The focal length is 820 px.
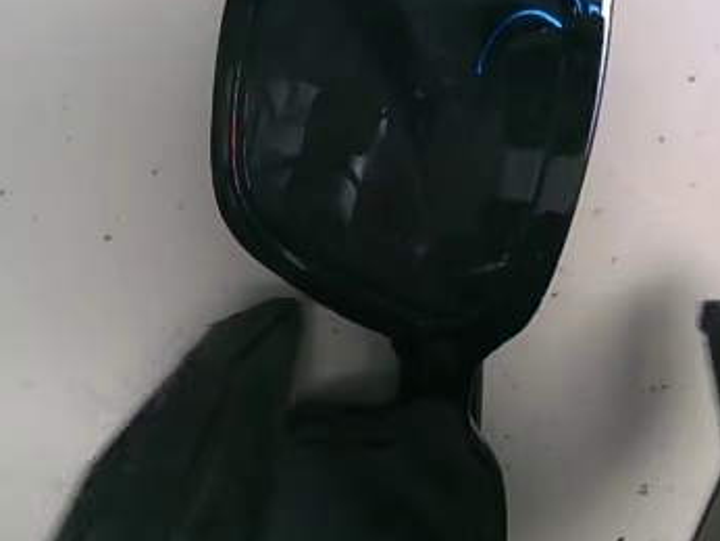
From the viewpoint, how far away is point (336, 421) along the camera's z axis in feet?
0.452

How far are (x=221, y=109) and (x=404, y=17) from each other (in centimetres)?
2.9

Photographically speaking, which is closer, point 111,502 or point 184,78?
point 111,502

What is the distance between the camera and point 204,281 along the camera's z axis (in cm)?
13.2

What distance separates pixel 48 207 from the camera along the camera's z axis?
0.405ft

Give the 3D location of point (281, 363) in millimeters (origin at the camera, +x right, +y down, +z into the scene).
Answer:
(-11, 13, 120)

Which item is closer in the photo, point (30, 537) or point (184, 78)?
point (184, 78)

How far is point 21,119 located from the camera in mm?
119

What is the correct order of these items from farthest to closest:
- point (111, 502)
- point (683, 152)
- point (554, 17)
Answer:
point (683, 152) > point (554, 17) > point (111, 502)

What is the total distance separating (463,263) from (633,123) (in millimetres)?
38

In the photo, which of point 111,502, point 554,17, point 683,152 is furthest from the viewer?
point 683,152

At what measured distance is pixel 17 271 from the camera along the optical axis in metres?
0.127

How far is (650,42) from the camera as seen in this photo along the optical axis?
0.418 feet

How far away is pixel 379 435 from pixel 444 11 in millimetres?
68

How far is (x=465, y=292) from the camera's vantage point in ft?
0.409

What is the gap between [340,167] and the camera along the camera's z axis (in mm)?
121

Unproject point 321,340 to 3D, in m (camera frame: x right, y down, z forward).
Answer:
(-0.006, 0.011, 0.135)

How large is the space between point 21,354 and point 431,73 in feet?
0.251

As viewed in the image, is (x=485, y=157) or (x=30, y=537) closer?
(x=485, y=157)

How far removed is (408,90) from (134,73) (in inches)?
1.53

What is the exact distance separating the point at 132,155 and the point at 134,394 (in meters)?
0.040

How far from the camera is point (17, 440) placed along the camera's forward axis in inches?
5.40

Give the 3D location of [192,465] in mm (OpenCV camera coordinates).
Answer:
(-18, 21, 90)
